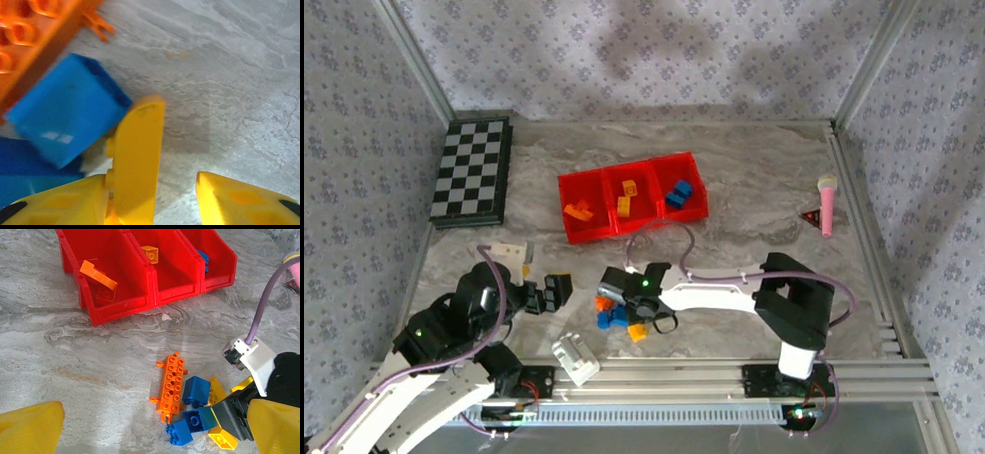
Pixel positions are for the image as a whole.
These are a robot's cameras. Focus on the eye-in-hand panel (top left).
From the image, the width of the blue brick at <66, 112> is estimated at 1.3 inches.
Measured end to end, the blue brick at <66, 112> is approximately 1.9 inches.
